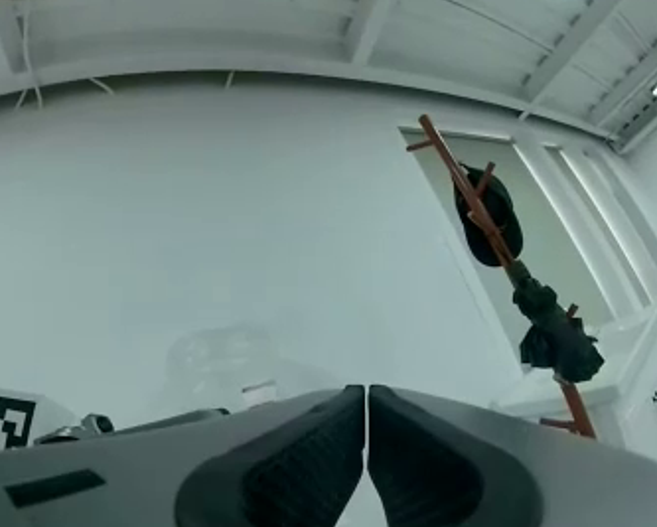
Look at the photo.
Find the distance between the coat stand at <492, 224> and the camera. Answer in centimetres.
65.9
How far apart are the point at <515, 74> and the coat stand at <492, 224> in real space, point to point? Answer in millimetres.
2558
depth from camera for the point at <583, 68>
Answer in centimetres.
208.4
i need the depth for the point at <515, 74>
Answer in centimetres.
211.0
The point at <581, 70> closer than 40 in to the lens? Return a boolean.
False
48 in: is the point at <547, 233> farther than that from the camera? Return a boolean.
True
